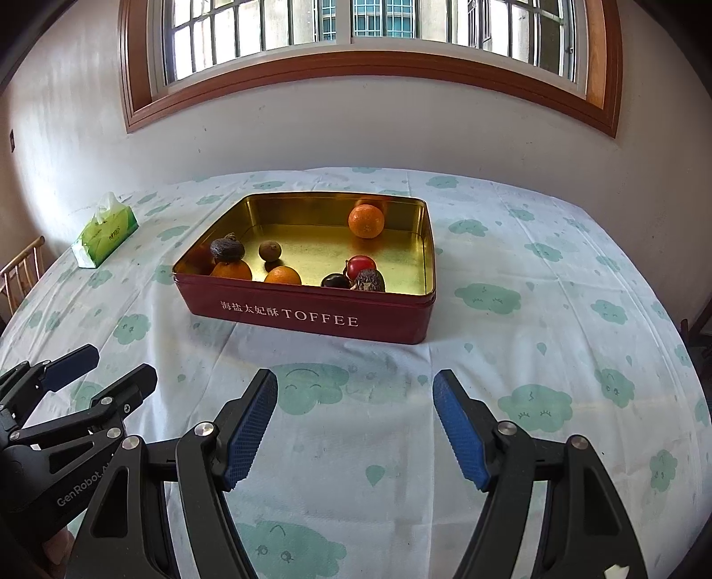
Along the viewing direction, how far away is pixel (x=375, y=118)?
A. 55 cm
B. 100 cm
A
Looking at this photo, what's the depth of pixel (x=407, y=262)?
A. 132 cm
B. 29 cm
C. 62 cm
D. 281 cm
B
Work out how far pixel (x=362, y=340) is from pixel (x=389, y=285).
A. 4 cm
B. 7 cm
C. 2 cm
D. 1 cm
B
Is pixel (x=389, y=285) more distant from the camera than 41 cm?
A. No
B. Yes
A
In three-dimensional space, how far apart are pixel (x=235, y=130) and pixel (x=507, y=267)?
A. 74 cm
B. 43 cm
C. 126 cm
D. 25 cm
A
